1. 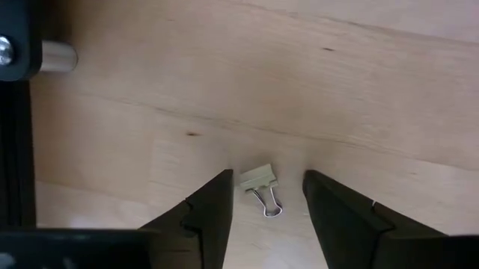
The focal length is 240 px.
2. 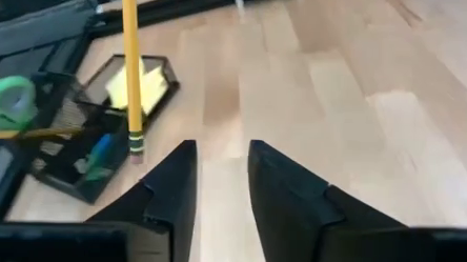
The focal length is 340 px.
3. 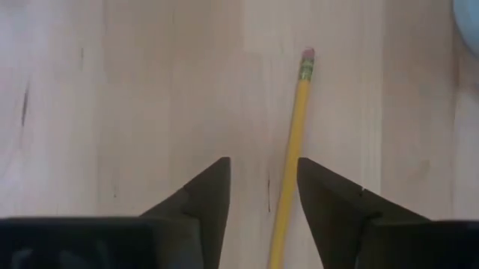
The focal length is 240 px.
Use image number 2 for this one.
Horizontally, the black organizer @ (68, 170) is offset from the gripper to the left.
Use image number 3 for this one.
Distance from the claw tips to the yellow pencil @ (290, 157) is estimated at 5 centimetres.
